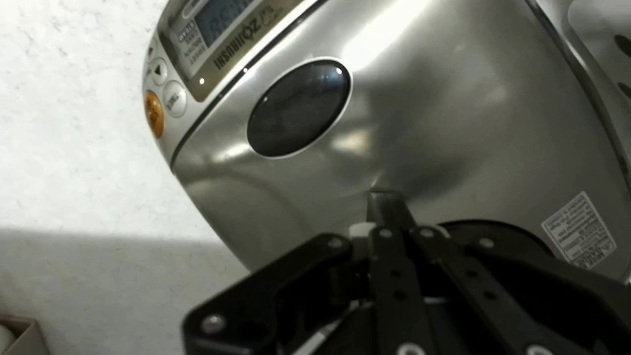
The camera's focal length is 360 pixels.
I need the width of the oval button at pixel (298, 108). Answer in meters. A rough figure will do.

Looks like 0.03 meters.

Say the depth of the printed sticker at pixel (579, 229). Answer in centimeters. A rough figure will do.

Depth: 18 centimeters.

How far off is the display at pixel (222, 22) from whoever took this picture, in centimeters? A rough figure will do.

It's 18 centimeters away.

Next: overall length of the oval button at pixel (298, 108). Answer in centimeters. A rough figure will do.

I'd put the oval button at pixel (298, 108) at 6 centimeters.

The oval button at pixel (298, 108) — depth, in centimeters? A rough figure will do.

Roughly 17 centimeters from the viewpoint.

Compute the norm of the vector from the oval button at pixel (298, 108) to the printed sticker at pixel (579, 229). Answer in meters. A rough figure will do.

The distance is about 0.15 meters.

